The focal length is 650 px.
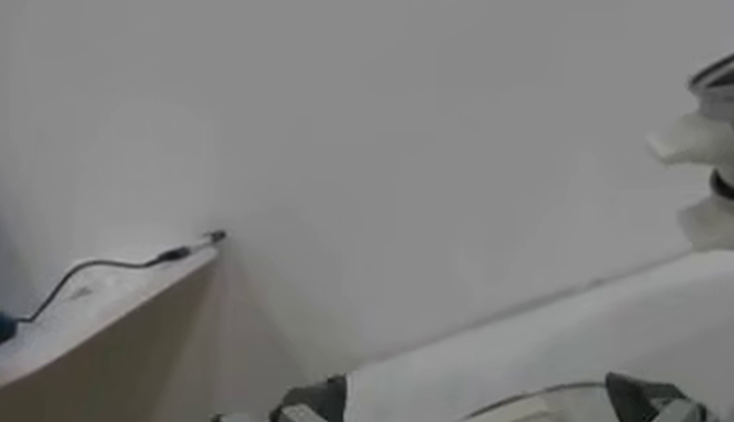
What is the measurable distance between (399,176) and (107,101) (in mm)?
368

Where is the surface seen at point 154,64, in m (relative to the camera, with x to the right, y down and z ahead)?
(-0.248, -0.173, 0.810)

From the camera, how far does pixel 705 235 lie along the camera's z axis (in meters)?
0.390

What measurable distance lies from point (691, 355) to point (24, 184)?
80.9cm

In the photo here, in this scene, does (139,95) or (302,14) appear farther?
(139,95)

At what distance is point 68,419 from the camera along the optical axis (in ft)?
3.091

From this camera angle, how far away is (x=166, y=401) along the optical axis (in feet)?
2.965

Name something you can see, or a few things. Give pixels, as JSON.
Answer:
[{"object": "side desk", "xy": [6, 350]}]

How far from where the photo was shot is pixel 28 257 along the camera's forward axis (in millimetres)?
902

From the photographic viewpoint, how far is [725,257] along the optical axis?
672 millimetres

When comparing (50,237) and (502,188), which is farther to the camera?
(50,237)

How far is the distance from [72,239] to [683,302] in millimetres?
745

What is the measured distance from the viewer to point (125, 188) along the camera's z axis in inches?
33.54

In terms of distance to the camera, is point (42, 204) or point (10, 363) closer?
point (10, 363)

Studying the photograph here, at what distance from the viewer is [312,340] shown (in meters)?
0.842

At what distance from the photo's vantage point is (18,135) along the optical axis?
86.8 centimetres

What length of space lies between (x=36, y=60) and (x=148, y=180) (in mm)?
195

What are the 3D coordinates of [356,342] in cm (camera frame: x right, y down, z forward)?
(-1.2, 16.7, 83.0)
